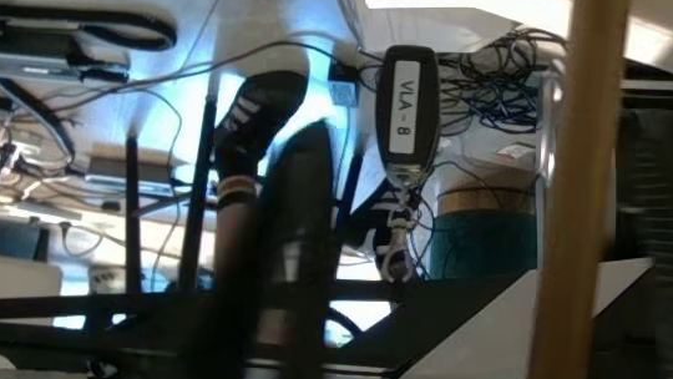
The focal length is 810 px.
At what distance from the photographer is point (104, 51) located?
48.21 inches

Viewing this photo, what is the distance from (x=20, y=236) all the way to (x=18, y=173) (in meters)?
0.396

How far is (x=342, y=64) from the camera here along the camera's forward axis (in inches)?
46.72

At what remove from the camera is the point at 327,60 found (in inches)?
46.65

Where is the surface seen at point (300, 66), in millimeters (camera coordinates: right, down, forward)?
(-52, -183, 1211)

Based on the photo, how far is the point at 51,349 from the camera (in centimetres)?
35.2

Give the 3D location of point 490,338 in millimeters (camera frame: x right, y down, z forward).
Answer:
(62, 60, 320)

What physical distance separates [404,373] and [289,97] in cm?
93.4

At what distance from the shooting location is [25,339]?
35.3cm

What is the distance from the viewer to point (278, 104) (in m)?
1.222

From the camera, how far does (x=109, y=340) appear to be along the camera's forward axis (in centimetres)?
34.7

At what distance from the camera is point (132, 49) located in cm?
121.6

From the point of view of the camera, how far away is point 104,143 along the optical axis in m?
1.570

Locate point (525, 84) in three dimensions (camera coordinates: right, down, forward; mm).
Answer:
(273, -153, 1146)
